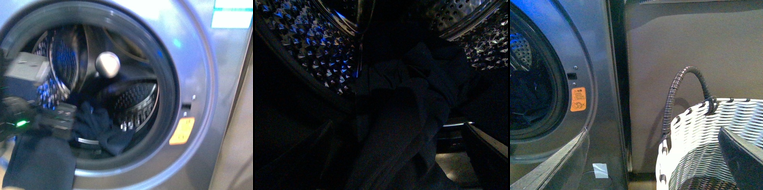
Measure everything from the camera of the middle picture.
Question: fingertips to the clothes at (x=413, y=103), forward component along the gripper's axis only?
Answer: The clothes at (x=413, y=103): 5.5 cm.

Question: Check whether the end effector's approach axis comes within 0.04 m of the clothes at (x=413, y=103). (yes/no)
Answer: yes

